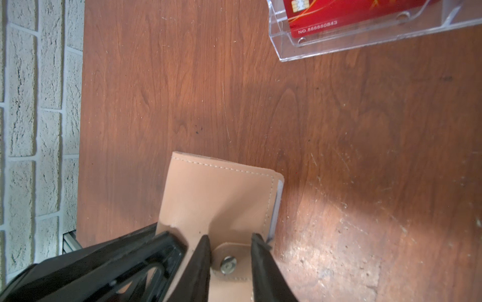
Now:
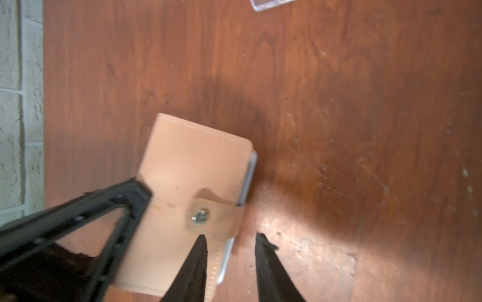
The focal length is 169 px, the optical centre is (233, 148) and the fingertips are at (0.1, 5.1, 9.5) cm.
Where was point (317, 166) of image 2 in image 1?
[338, 204]
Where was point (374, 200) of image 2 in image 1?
[393, 240]
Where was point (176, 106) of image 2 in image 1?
[205, 136]
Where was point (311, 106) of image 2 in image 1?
[332, 149]
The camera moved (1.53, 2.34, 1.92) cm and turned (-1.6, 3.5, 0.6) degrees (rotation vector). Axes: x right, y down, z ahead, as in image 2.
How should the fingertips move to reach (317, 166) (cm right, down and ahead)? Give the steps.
Same point in image 1: (338, 204)
Lens distortion: small, but non-square pixels can throw off triangulation
Depth ~ 11.7 cm
Right of the camera = (x - centre x) * depth / focal length = (317 - 233) * 11.7 / 169 = 5.8 cm
Down from the camera = (y - centre y) * depth / focal length = (166 - 148) * 11.7 / 169 = 1.2 cm
From the fingertips = (right, down, depth) - fingertips = (5.8, 1.2, 11.7) - (0.1, 5.1, 9.5) = (5.7, -3.9, 2.2) cm
Between the fingers? no
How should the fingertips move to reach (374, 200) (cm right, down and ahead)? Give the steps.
Same point in image 1: (393, 240)
Lens distortion: small, but non-square pixels can throw off triangulation
Depth ~ 10.3 cm
Right of the camera ~ 8.6 cm
Down from the camera ~ 3.0 cm
From the fingertips = (right, down, depth) - fingertips = (8.6, 3.0, 10.3) - (0.1, 5.1, 9.5) = (8.5, -2.1, 0.8) cm
Between the fingers? no
